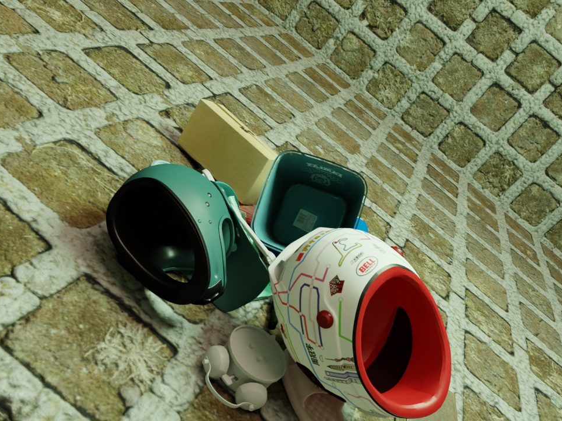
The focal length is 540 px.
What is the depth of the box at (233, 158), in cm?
123.8
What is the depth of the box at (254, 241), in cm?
103.1
